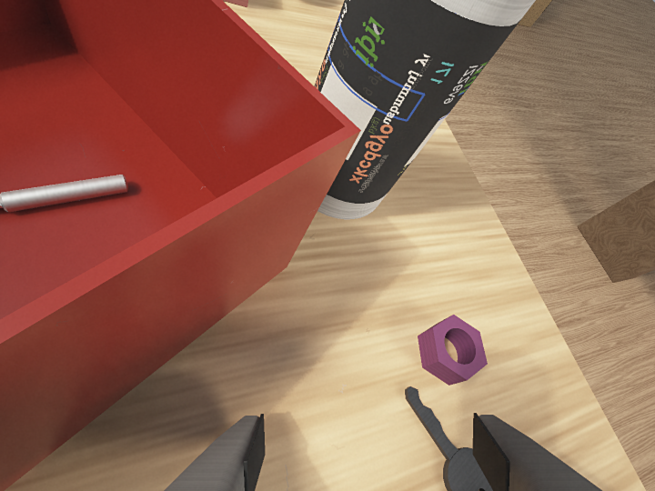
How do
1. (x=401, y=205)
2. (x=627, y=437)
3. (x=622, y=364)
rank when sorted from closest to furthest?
(x=401, y=205) < (x=627, y=437) < (x=622, y=364)

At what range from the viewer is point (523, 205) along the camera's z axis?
1.313 metres

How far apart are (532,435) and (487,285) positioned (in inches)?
2.94

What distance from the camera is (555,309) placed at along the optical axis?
1.115 m

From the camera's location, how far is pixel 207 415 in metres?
0.133

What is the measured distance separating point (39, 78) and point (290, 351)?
0.567 ft

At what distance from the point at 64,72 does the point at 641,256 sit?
1.514 meters

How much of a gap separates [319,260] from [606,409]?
3.912 feet

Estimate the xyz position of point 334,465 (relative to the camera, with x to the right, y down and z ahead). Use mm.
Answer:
(3, 82, 139)

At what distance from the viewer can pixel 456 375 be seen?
0.160 m

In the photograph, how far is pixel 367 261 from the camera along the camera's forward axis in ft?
0.619

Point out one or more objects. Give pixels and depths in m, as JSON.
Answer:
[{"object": "bottle", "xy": [402, 82], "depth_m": 0.126}, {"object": "nut", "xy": [462, 345], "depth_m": 0.176}, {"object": "key", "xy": [457, 459], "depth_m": 0.151}]

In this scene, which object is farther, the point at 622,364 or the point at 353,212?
the point at 622,364

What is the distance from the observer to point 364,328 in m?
0.170

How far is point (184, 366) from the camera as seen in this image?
138mm

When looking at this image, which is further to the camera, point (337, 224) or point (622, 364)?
point (622, 364)

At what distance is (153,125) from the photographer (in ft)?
0.581

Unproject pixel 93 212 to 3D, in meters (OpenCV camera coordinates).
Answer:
(-0.096, -0.014, 0.152)
